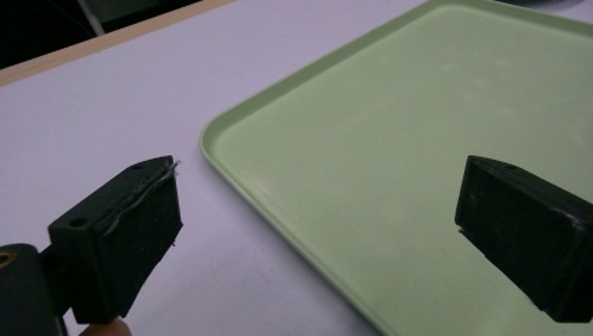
which one is more distant point (188, 307) or point (16, 178) Answer: point (16, 178)
What's the distance from my viewpoint to point (571, 156) (inches)? Leave out the unit. Answer: 8.3
Less than 5 inches from the camera: is that where point (287, 293) is? True or false? Answer: false
From where this photo was taken, how far away is point (499, 125) (inches)? Leave out the unit. Answer: 9.3
